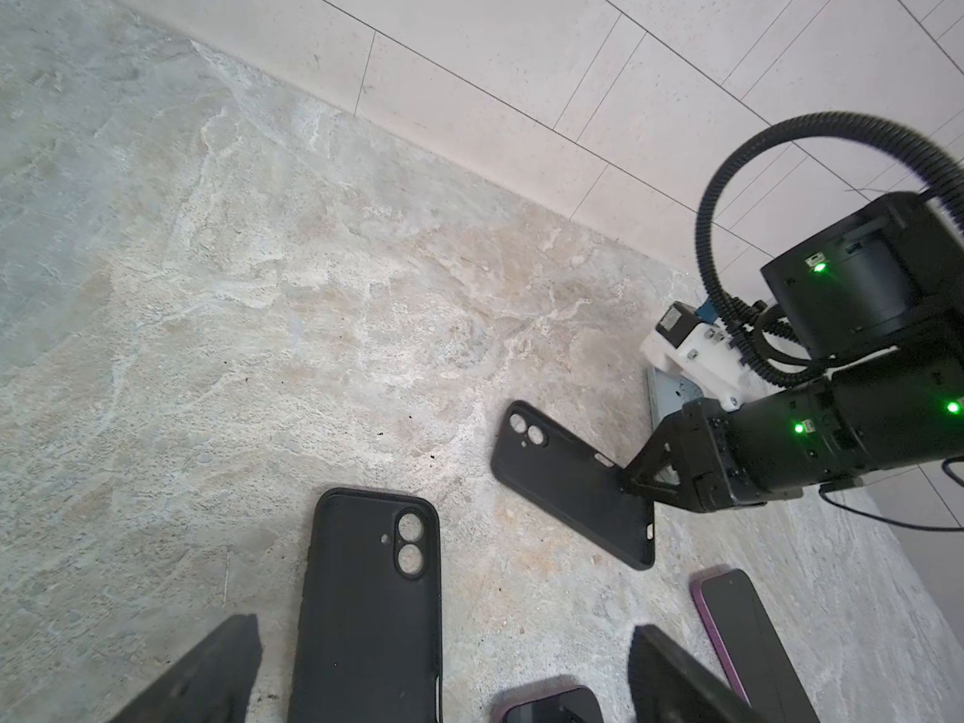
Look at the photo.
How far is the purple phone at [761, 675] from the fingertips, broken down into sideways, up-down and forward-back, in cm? Right by 24.5 cm, down by 23.0 cm, forward by 13.1 cm
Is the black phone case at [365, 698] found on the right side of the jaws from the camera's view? Nope
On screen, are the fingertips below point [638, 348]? Yep
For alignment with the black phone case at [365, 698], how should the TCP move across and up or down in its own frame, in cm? Left by 3.6 cm, down by 13.0 cm
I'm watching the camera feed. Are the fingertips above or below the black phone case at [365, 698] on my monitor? Above
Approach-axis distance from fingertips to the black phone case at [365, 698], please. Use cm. Approx. 6.2 cm
